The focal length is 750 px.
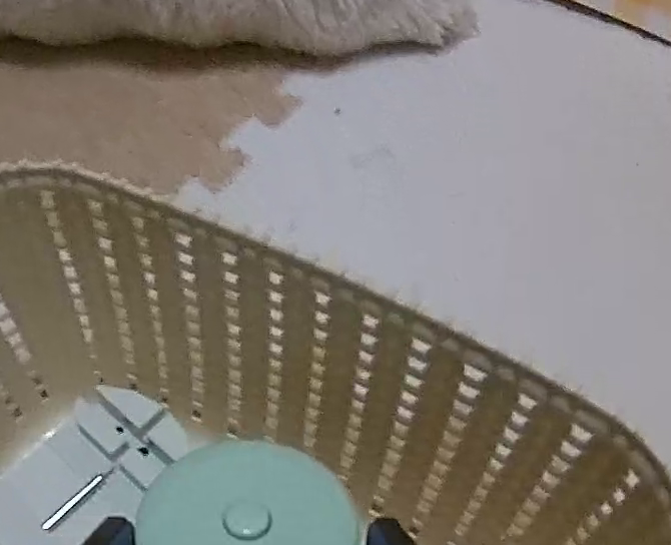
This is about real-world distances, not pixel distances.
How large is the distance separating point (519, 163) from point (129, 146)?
0.175 meters

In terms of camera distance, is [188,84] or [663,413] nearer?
[663,413]

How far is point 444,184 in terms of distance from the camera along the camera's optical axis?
12.53 inches

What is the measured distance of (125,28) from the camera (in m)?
0.345

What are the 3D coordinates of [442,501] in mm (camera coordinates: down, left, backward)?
(59, -29, -188)

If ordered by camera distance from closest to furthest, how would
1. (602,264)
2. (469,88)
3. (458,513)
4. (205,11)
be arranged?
(458,513) < (602,264) < (205,11) < (469,88)

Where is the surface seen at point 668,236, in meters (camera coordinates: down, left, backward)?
(-0.018, -0.148, -0.308)

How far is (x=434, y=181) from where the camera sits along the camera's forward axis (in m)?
0.319

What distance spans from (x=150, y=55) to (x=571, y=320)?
245 mm

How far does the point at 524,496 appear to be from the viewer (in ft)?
0.551

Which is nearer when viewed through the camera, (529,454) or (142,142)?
(529,454)

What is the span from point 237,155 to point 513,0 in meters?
0.214

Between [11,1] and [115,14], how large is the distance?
5.4 centimetres

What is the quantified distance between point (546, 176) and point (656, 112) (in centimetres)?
9.5

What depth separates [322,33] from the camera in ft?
1.136

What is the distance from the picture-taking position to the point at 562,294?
0.285m

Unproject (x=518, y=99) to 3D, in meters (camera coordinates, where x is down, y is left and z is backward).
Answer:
(-0.087, -0.092, -0.360)

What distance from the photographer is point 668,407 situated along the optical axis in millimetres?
254

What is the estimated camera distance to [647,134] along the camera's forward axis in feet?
1.154

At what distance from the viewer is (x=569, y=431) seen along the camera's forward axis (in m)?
0.145

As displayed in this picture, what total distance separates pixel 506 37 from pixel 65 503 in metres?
0.328

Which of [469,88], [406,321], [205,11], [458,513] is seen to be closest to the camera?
[406,321]
